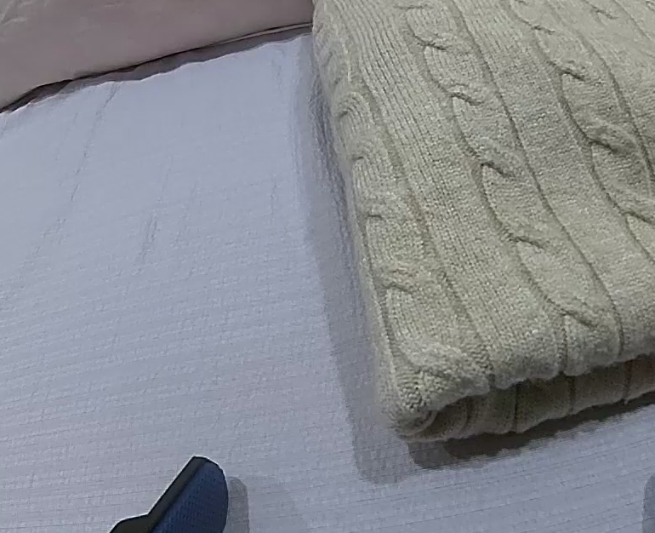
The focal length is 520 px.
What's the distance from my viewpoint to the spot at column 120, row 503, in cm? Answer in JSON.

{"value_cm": 11.1}

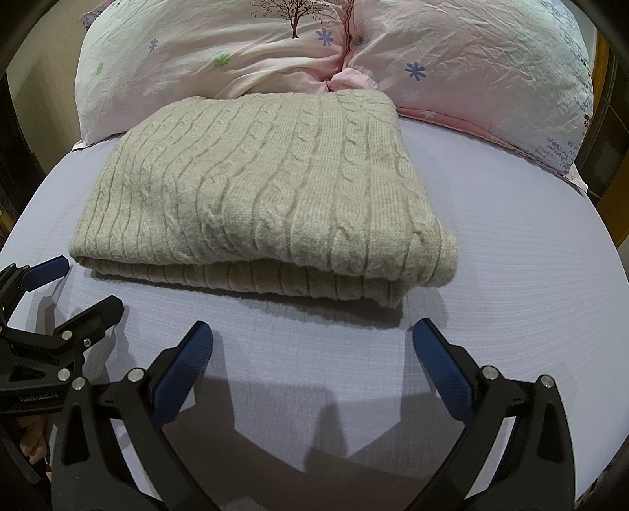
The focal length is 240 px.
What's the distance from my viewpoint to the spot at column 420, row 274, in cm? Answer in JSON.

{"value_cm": 8.9}

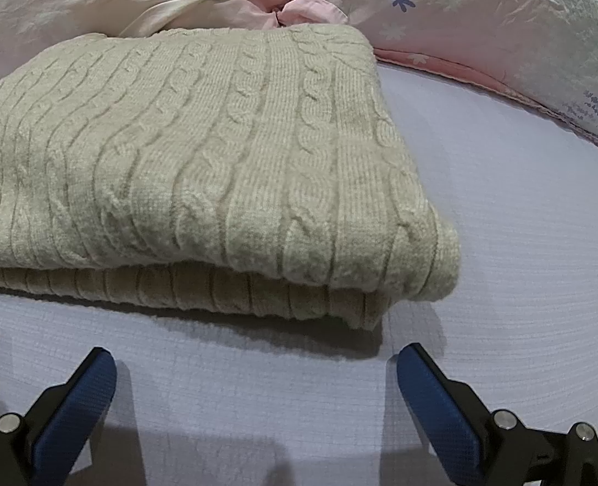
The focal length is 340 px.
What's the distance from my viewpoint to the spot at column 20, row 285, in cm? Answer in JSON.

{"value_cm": 11.2}

